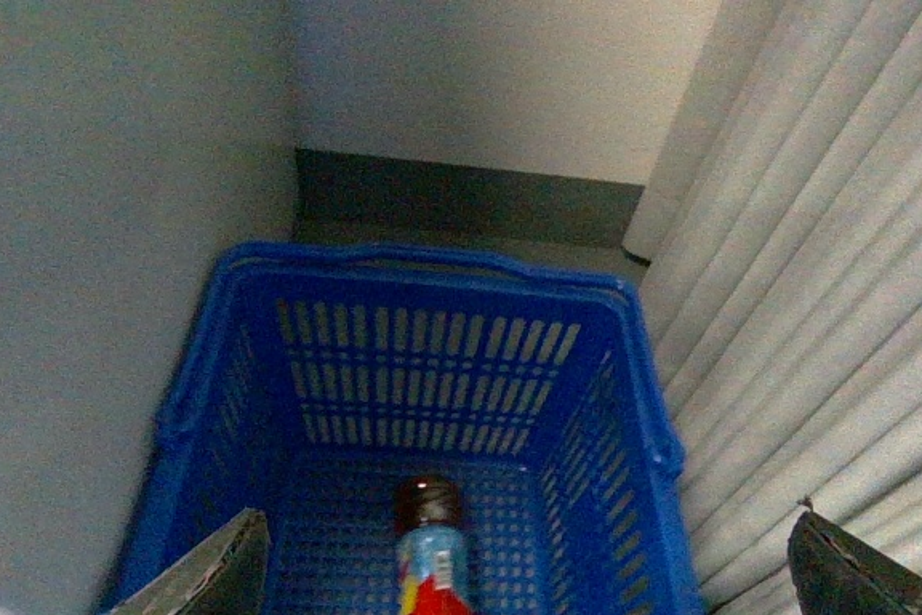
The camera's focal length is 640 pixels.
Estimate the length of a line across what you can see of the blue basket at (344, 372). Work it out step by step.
Actual span ≈ 31.5 cm
Edges: (145, 504), (676, 507)
Apparent span = √((676 − 145)² + (507 − 504)²) = 531 px
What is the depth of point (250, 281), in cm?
45.8
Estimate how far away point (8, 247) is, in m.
0.247
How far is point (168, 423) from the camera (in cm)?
37.9
